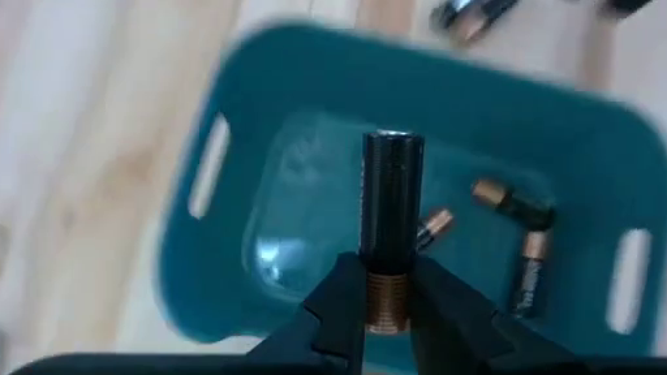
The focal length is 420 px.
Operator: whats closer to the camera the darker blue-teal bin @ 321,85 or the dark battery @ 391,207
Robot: Closer: the dark battery
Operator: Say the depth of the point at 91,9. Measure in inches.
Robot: That's 11.4 inches.
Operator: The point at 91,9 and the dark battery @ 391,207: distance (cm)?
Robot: I get 28.8 centimeters.
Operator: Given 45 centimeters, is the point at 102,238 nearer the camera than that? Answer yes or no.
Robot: yes
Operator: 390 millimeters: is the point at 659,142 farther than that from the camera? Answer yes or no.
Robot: no
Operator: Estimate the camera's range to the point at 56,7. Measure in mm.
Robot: Approximately 289 millimeters.
